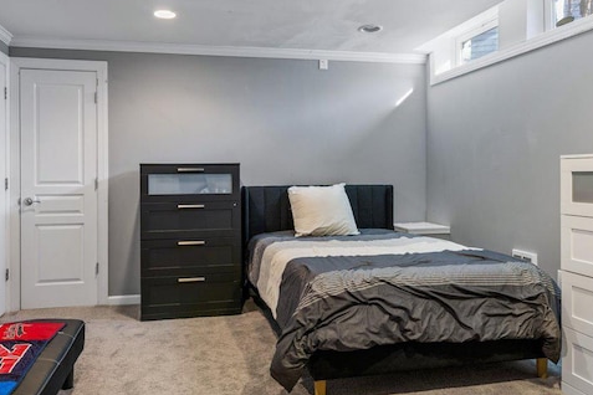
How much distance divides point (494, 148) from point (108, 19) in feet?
10.4

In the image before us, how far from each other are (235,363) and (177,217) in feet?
4.36

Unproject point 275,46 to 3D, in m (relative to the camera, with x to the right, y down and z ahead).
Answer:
(-0.20, -1.42, 4.05)

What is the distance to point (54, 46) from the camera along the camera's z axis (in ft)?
12.1

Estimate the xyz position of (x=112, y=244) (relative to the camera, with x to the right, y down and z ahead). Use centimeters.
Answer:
(-167, 42, 390)

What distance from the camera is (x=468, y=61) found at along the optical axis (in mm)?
4031

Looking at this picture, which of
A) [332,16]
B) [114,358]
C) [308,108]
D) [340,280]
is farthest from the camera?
[308,108]

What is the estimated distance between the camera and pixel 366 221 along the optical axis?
168 inches

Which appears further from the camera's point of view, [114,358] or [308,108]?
[308,108]

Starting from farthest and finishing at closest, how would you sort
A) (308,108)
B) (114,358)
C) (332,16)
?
1. (308,108)
2. (332,16)
3. (114,358)

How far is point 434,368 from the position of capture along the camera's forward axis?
7.82ft

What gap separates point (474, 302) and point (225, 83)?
2879 millimetres

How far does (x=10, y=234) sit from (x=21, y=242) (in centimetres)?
12

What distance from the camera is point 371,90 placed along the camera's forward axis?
4.45 meters

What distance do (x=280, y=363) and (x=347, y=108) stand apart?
2899 mm

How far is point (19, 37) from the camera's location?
3574 millimetres

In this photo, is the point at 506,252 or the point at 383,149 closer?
the point at 506,252

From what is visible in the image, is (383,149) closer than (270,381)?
No

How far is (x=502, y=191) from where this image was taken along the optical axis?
3.50 meters

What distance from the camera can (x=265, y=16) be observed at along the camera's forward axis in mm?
3270

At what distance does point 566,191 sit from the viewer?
234 centimetres

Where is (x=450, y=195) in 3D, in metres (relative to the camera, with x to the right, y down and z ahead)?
(1.44, -0.02, 4.20)

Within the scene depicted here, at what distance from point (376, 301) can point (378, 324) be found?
0.11 metres
